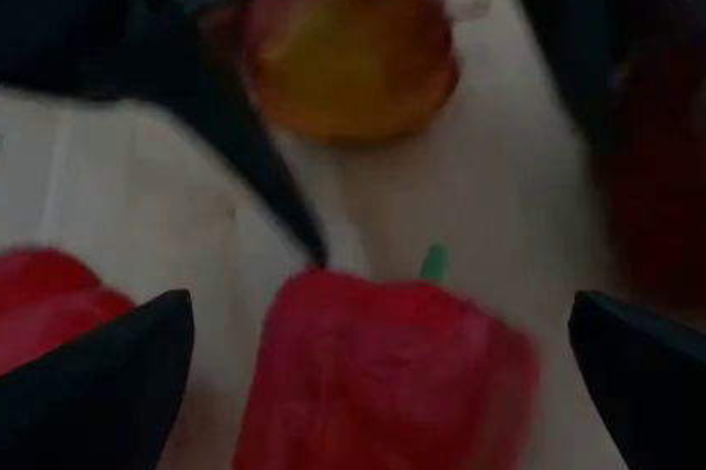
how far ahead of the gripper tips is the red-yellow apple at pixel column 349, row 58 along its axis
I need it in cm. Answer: Around 10.3 cm.
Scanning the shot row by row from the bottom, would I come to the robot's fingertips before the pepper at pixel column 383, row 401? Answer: No.
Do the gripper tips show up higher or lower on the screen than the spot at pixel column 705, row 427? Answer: Higher.
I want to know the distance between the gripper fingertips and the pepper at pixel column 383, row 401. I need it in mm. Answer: Around 21 mm.
